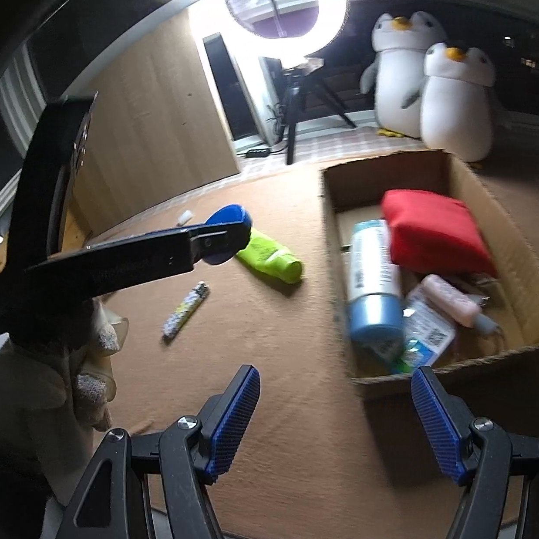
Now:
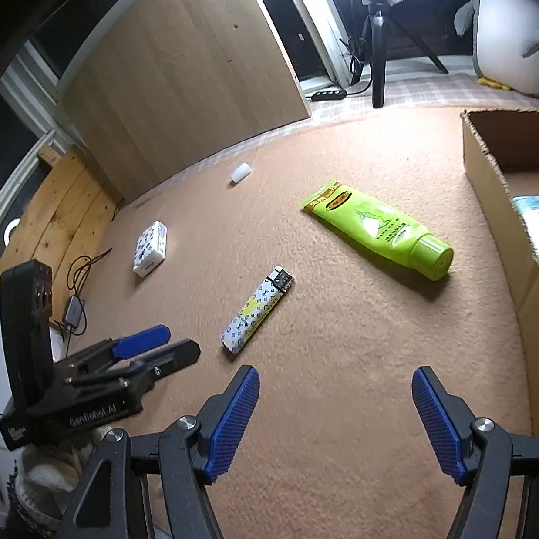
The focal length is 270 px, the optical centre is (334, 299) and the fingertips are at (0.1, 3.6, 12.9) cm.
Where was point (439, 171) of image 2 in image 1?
[314, 212]
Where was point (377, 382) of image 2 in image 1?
[251, 348]
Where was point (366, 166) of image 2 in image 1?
[268, 212]
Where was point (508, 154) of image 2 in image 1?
[365, 192]
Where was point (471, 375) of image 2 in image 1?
[310, 340]
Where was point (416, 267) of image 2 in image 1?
[277, 275]
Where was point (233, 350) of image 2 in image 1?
[169, 335]
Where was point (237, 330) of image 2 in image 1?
[172, 322]
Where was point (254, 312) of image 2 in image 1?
[184, 310]
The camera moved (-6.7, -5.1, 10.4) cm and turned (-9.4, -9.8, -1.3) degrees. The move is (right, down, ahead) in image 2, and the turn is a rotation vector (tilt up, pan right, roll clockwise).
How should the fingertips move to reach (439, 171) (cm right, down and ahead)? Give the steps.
In image 1: (314, 212)
Lens distortion: too large to triangulate
Depth by eye ≈ 22.5 cm
Right of the camera ≈ 10.1 cm
Down from the camera ≈ -12.3 cm
From the fingertips = (right, down, depth) − fingertips = (10.1, -12.3, 22.5) − (0.1, 3.6, 12.9) = (10.0, -15.9, 9.6) cm
If I closed now, would that point be between the fingertips? no
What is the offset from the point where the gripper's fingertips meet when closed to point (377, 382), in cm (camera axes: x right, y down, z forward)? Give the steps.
In image 1: (251, 348)
Lens distortion: small
Without the rotation = (251, 348) rotated by (9.4, 9.8, 1.3) degrees = (300, 301)
Disparity in y = 301 − 382 = -81 px
Pixels from centre = 301 − 299 = 2 px
Depth = (focal length × move down − pixels from centre × move ahead) / disparity = (270 × (-5.1) − 2 × 10.4) / (-81) = (-1377 − 20.8) / (-81) = -1397.8 / (-81) = 17.3 cm
Right of the camera ≈ 2.9 cm
Down from the camera ≈ 5.6 cm
From the fingertips = (right, down, depth) − fingertips = (2.9, 5.6, 17.3) − (0.1, 3.6, 12.9) = (2.8, 2.0, 4.4) cm
If I closed now, would that point be between the fingertips? no
